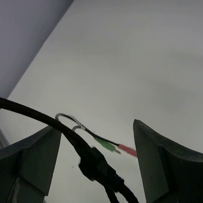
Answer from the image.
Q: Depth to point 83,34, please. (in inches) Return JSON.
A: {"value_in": 20.6}
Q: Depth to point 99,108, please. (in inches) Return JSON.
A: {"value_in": 15.1}
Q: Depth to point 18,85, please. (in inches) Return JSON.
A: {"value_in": 24.5}
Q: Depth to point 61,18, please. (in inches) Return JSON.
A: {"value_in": 27.6}
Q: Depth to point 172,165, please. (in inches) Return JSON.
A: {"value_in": 2.7}
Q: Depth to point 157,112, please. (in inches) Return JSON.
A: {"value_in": 12.1}
